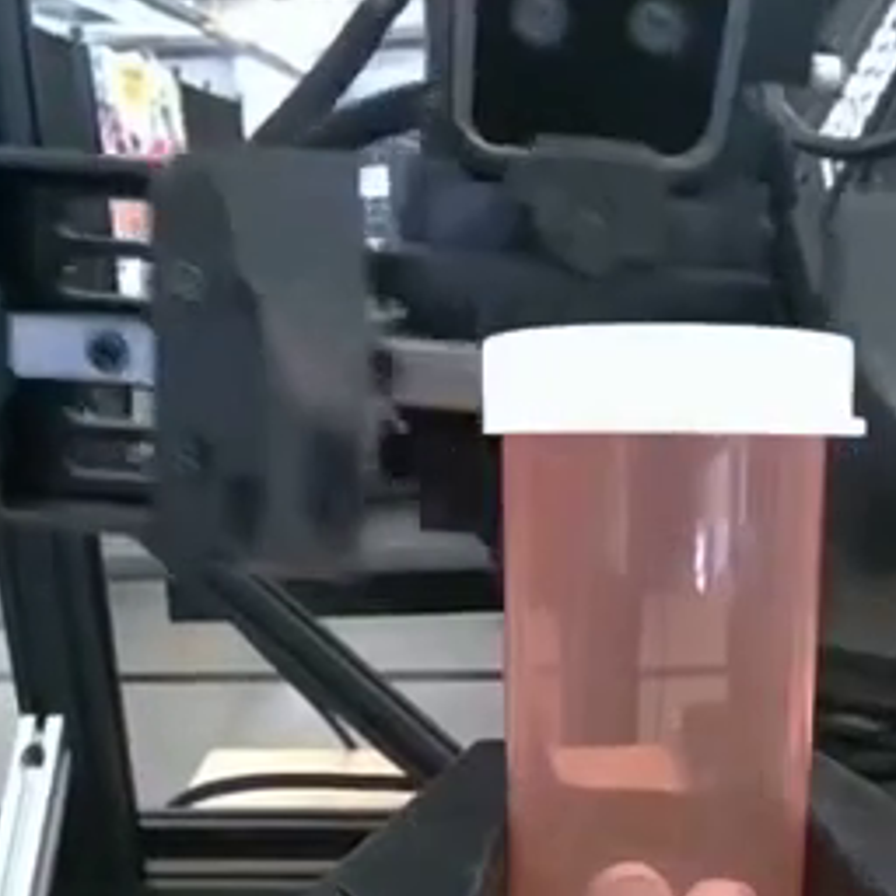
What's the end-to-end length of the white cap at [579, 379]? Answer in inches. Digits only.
1.1
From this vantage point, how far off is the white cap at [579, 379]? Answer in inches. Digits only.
3.1
